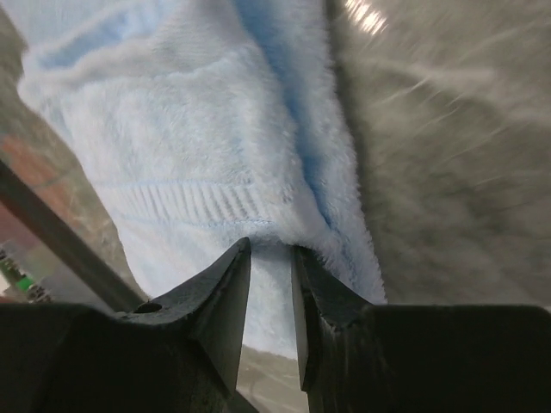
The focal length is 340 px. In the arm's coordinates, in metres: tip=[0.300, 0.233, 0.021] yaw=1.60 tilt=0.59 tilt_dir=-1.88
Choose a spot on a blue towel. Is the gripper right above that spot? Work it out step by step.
Blue towel: at (194, 107)
Spot straight below the gripper: (270, 246)
Offset right in the image ≈ -0.033 m
Offset up in the image ≈ 0.056 m
Image right, in the arm's axes = (cos(yaw), sin(yaw)) = (cos(1.60), sin(1.60)) = (-0.029, 1.000)
Image up, in the arm's axes = (-sin(yaw), cos(yaw)) = (-1.000, -0.029)
Move = offset right × image right + offset up × image up = -0.033 × (-0.029, 1.000) + 0.056 × (-1.000, -0.029) = (-0.055, -0.035) m
New position = tip + move = (0.300, 0.233) + (-0.055, -0.035) = (0.245, 0.198) m
Length of the move = √((-0.055)² + (-0.035)²) = 0.065 m
Lined up (within 0.02 m)? 0.065 ≥ 0.02, so no
